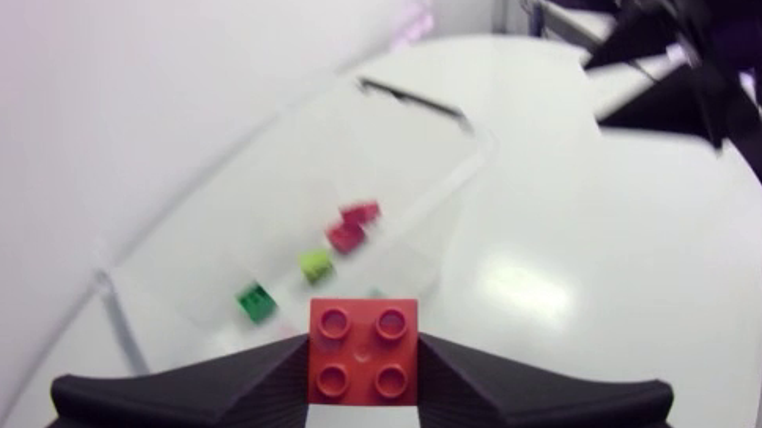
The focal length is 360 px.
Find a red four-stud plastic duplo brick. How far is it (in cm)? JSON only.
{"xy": [364, 351], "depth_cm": 9.9}
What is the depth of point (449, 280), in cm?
36.7
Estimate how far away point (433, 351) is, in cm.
8.2
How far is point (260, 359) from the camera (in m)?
0.074
